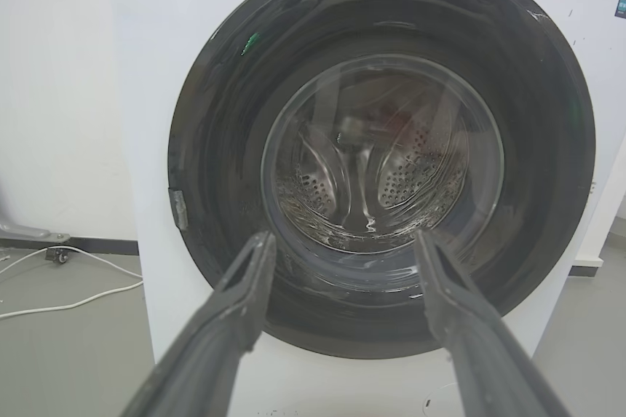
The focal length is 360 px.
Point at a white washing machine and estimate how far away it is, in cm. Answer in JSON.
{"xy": [366, 103], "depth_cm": 43.1}
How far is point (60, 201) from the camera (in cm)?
101.1
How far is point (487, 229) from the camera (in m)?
0.476
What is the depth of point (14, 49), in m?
0.839
